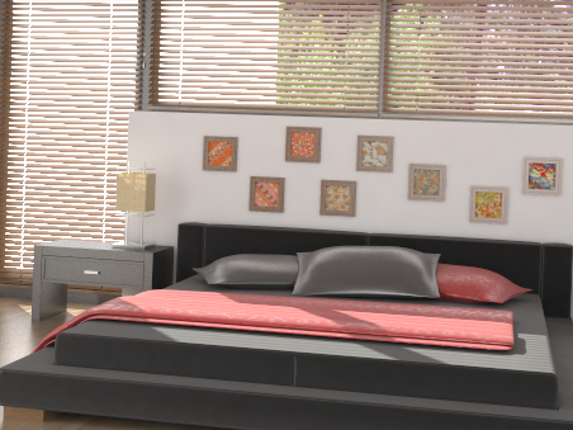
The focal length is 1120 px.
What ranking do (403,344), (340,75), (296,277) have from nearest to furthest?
1. (403,344)
2. (296,277)
3. (340,75)

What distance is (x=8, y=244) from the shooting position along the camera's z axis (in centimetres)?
705

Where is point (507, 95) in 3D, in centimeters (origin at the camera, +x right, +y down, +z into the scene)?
(126, -68, 642)

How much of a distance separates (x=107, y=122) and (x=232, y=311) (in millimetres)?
2622

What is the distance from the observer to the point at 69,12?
6.96 m

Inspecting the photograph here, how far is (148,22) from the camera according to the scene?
683 cm

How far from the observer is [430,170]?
246 inches

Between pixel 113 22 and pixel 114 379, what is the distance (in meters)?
3.30

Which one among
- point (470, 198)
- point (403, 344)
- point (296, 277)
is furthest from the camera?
point (470, 198)

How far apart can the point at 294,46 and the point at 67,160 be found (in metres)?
1.59

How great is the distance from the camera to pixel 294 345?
4.23 m

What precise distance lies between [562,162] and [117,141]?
265 cm

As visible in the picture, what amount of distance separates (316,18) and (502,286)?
79.7 inches

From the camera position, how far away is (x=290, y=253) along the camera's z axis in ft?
20.5

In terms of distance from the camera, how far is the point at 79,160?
695 cm

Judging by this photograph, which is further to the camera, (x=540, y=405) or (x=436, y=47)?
(x=436, y=47)

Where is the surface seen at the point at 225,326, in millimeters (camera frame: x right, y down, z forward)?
(-244, 439, 4464)

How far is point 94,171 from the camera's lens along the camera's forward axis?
694 centimetres

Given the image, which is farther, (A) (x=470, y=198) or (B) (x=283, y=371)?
(A) (x=470, y=198)

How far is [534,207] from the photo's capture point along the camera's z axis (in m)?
6.16

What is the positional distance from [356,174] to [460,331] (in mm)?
2060

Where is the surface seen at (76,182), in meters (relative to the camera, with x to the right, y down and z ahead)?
(-1.32, -0.21, 7.02)
